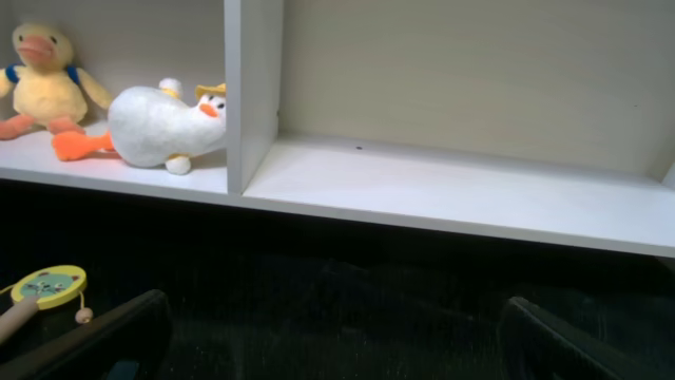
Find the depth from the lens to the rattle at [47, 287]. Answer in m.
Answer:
Roughly 0.281 meters.
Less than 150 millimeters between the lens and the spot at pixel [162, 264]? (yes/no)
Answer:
No.
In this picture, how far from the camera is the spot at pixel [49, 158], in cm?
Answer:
Roughly 32.6 centimeters.
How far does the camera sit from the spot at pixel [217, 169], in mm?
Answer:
Roughly 344 millimeters.
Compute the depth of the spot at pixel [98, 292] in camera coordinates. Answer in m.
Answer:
Roughly 0.313 meters.
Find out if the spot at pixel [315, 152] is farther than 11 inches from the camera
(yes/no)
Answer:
Yes.
